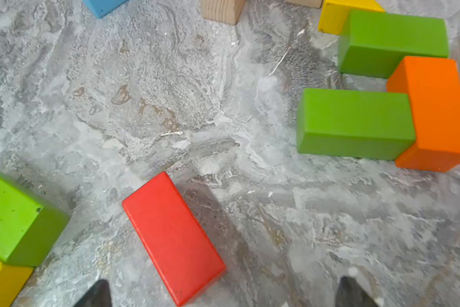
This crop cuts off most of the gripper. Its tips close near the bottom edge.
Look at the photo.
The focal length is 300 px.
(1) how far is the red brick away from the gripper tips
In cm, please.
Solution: about 6.4 cm
